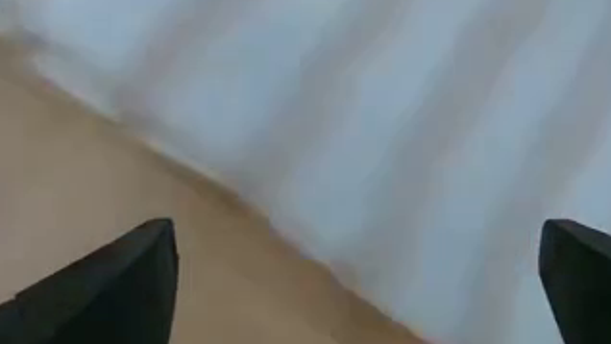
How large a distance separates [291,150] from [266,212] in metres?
0.017

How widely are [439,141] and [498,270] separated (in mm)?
38

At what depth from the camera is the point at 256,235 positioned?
156 millimetres

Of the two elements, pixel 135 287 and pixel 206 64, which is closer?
pixel 135 287

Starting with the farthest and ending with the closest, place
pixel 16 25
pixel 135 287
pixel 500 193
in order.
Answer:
1. pixel 500 193
2. pixel 16 25
3. pixel 135 287

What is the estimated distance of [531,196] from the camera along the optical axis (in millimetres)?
172

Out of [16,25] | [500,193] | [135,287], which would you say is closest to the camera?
[135,287]

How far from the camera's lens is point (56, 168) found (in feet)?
0.488

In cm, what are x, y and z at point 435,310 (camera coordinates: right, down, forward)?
(3.3, 3.5, 16.1)

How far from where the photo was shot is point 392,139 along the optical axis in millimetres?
166

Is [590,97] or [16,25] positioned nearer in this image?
[16,25]

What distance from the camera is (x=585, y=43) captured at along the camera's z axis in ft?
0.601

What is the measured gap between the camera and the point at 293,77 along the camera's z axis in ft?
0.533

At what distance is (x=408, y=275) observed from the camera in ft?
0.529

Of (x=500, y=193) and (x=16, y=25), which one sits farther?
(x=500, y=193)

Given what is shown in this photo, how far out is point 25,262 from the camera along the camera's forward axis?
14.4 centimetres

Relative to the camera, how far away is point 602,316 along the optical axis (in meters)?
0.092

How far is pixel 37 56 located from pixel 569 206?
14.4cm

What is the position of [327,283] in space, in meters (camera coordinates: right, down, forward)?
(0.006, 0.028, 0.157)

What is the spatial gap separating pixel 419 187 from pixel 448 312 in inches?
1.30

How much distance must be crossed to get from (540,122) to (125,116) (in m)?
0.113

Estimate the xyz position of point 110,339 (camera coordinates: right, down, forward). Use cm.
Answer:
(-2.5, 2.1, 8.0)
